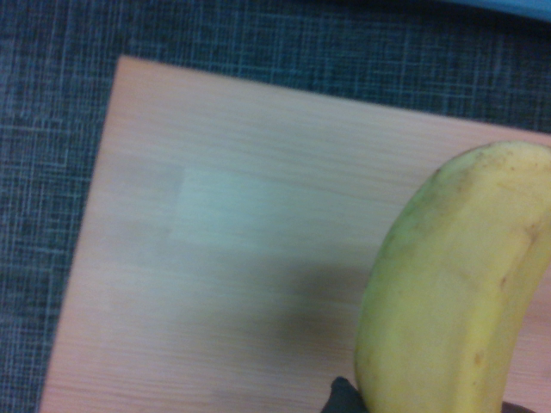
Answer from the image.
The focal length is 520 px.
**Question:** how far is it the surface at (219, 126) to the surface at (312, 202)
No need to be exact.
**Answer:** 5cm

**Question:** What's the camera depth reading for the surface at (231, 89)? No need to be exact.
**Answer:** 22cm

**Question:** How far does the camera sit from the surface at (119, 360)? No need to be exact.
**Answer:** 22cm

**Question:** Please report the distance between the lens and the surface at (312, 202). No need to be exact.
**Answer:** 22cm

